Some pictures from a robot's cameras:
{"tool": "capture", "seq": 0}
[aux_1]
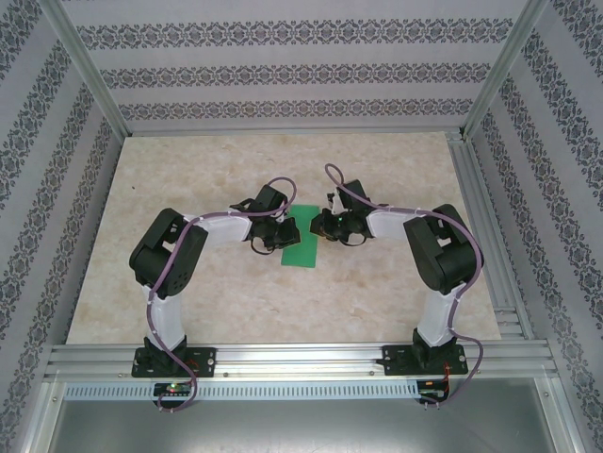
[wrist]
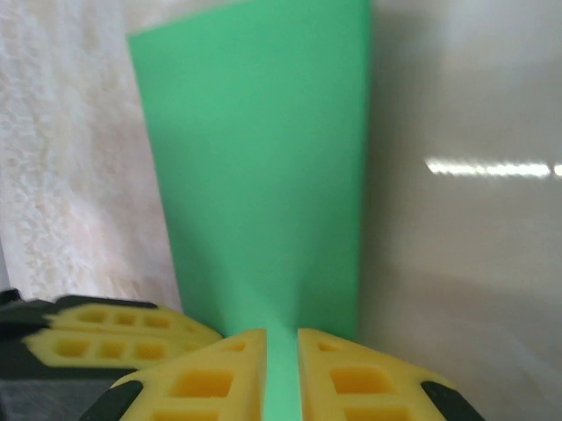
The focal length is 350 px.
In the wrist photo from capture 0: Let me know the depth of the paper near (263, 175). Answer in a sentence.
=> It's roughly 0.094 m from the lens.
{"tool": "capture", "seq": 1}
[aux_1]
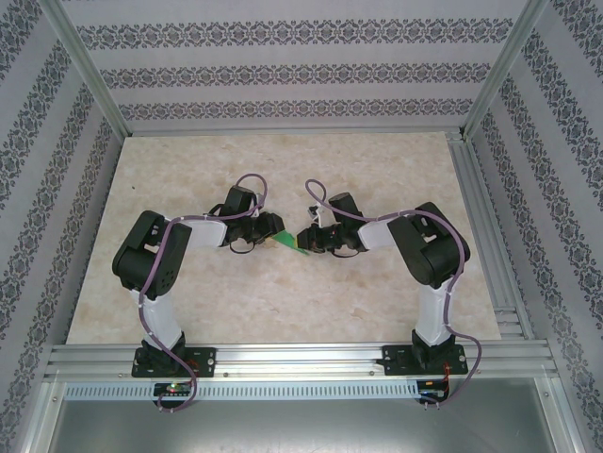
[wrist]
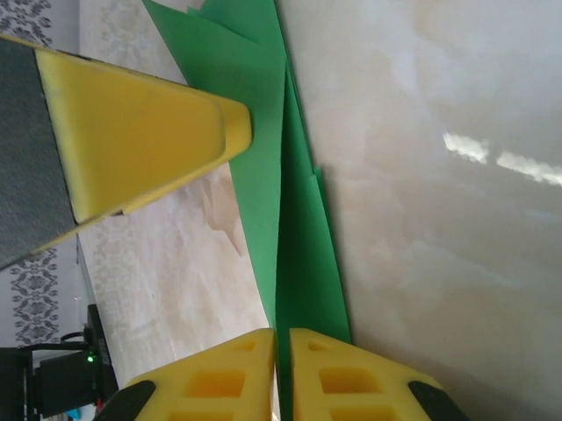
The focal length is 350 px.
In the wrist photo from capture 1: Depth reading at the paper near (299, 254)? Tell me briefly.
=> 0.100 m from the camera.
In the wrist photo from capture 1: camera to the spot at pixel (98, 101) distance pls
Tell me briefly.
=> 0.066 m from the camera.
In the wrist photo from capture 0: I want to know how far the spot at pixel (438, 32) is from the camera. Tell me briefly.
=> Somewhere near 0.070 m.
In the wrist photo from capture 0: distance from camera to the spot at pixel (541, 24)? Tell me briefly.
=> 0.059 m, roughly.
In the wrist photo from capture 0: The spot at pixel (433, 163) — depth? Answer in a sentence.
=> That's 0.076 m.
